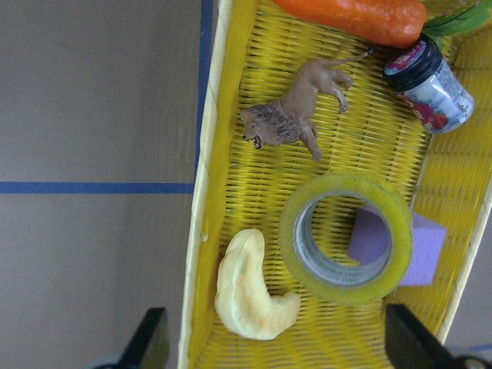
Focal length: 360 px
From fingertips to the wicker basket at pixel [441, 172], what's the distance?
I estimate 26.4cm.
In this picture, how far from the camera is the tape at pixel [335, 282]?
Its depth is about 28.7cm.
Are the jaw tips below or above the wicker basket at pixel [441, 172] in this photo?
In the photo, the jaw tips are below the wicker basket at pixel [441, 172].
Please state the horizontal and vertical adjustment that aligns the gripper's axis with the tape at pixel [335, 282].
It's 5.8cm right and 3.3cm down in the gripper's frame.
